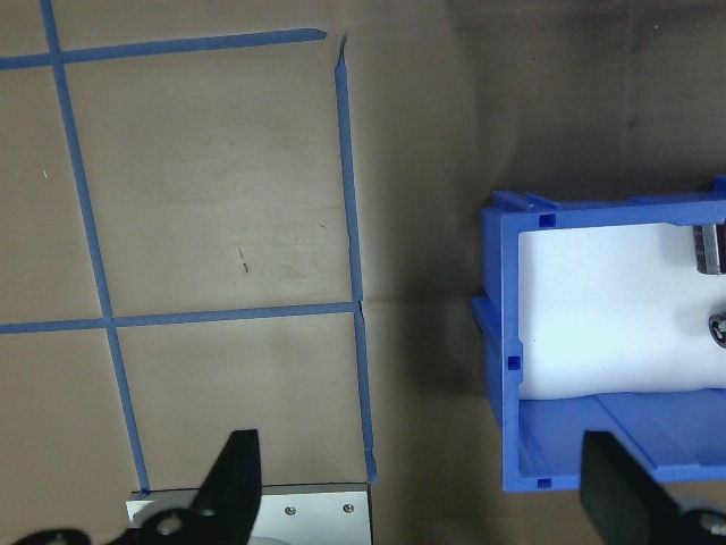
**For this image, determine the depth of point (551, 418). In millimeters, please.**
458

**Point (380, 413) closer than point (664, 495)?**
No.

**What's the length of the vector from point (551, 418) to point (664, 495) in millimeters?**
373

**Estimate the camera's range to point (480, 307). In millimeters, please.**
455

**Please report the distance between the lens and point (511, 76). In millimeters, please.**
433

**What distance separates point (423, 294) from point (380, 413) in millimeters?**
130

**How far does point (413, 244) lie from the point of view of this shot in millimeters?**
473

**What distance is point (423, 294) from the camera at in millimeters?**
485

